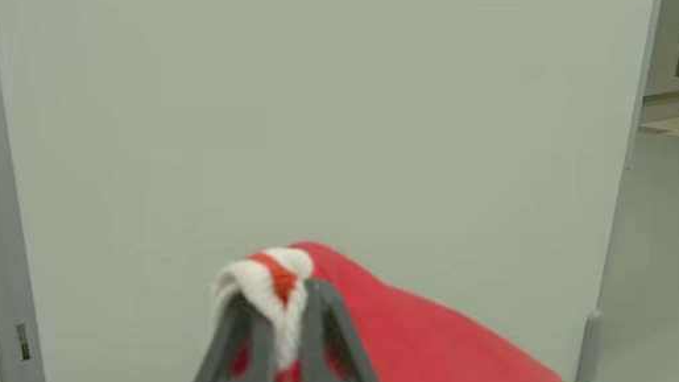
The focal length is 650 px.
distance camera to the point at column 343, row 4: 26.1 inches
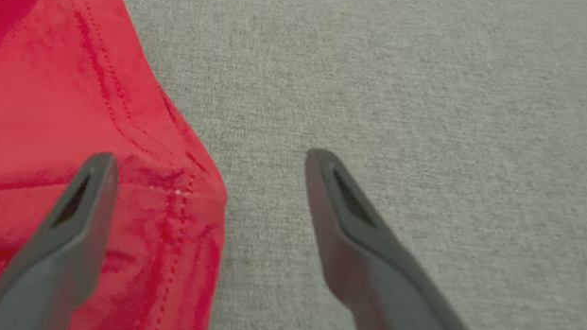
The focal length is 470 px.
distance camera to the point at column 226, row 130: 6.4 inches
